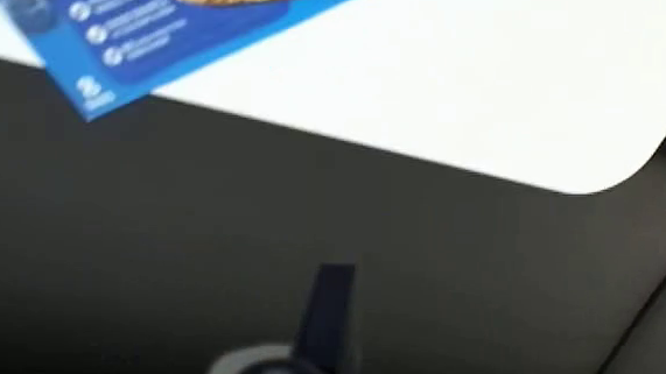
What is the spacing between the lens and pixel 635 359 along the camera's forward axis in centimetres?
127.6

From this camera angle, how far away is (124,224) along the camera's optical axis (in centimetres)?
79.1

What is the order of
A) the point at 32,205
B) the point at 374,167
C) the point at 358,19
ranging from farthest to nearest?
the point at 374,167 > the point at 32,205 > the point at 358,19

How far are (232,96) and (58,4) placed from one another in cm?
10.8

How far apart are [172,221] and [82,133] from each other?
4.76 inches

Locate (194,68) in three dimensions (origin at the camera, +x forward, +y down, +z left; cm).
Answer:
(38.2, -5.2, 5.9)

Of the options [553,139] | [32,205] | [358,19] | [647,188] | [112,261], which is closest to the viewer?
[358,19]

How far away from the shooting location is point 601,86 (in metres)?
0.488

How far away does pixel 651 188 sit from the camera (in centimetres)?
102.4

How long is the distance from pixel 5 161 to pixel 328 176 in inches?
10.94

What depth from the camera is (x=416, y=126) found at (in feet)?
1.571

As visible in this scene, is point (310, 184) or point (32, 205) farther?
point (310, 184)

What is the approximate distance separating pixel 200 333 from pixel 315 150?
239 mm

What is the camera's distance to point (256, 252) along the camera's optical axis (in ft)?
2.780

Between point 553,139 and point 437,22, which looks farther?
point 553,139

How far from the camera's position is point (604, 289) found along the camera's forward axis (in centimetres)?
111.9

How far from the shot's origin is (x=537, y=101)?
48.5cm

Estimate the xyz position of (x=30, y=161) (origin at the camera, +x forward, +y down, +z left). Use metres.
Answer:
(0.730, -0.020, 0.244)

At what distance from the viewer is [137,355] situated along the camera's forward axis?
2.906ft

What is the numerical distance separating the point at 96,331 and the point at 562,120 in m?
0.540

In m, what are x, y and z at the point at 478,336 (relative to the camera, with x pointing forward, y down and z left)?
(1.115, 0.198, -0.193)

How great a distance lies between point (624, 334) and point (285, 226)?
0.609 metres

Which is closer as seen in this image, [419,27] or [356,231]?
[419,27]
